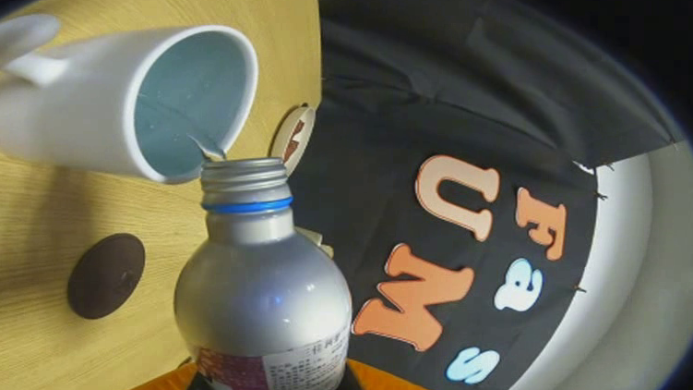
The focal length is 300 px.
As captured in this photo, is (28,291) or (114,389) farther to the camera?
(114,389)

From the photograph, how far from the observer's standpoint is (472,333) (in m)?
0.835

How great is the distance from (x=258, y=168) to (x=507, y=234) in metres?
1.016

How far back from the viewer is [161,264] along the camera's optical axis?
13.29 inches

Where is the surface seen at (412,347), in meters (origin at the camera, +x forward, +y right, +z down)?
(0.821, 0.243, 0.535)

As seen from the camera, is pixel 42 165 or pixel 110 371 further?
pixel 110 371

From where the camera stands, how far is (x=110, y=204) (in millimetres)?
195

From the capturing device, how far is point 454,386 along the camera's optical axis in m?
0.795

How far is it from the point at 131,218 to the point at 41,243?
0.120m

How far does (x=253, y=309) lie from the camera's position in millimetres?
81

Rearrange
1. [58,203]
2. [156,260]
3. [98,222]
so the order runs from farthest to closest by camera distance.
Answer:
[156,260] > [98,222] > [58,203]

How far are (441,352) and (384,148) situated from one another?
78.3 cm

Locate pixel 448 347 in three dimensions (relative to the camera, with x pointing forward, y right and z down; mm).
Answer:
(828, 380, 539)

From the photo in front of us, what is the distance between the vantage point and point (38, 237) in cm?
11.3

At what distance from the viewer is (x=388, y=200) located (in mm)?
918

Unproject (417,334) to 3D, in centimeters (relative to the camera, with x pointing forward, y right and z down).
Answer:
(83.2, 25.3, 48.1)

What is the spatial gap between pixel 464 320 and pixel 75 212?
102.6cm

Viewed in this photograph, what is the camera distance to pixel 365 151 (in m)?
0.949

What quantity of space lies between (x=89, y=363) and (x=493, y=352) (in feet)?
3.753

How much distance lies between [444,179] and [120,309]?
919 mm

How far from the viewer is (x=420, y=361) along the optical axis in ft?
2.660

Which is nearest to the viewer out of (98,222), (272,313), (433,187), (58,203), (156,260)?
(272,313)

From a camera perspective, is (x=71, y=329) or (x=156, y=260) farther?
(x=156, y=260)
